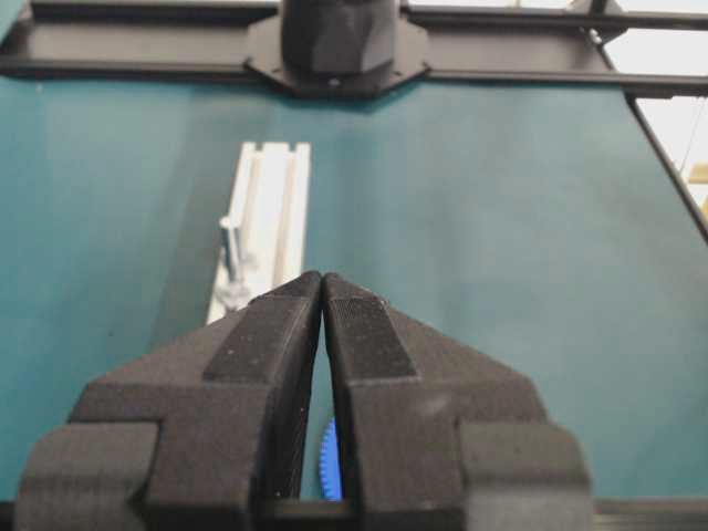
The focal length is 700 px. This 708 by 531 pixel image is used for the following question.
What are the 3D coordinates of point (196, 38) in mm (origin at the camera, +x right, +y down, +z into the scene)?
(-166, -256, 807)

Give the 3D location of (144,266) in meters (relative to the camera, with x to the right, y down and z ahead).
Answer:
(-0.150, 0.004, 0.536)

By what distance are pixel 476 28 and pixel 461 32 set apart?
0.075ft

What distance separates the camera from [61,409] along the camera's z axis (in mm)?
434

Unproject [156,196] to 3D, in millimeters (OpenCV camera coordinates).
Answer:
(-159, -55, 605)

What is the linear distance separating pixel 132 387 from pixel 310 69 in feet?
2.17

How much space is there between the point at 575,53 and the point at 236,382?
2.677 feet

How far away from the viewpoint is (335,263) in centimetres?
54.5

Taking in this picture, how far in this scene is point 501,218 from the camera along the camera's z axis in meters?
0.59

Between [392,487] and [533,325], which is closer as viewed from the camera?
[392,487]

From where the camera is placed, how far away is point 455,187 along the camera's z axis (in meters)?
0.62

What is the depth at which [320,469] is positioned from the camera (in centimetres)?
40.4

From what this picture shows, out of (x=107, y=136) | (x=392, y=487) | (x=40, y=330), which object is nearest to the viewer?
(x=392, y=487)

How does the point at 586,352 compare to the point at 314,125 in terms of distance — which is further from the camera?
the point at 314,125

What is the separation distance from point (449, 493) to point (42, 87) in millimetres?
776

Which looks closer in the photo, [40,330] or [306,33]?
[40,330]

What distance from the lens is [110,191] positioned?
1.991ft

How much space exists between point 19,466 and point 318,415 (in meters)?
0.17

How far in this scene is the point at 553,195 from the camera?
0.62 meters

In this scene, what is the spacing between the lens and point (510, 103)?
0.74m

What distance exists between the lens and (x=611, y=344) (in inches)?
19.31

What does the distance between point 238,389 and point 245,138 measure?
1.964 feet

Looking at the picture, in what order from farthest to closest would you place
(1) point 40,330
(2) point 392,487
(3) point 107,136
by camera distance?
(3) point 107,136 > (1) point 40,330 > (2) point 392,487
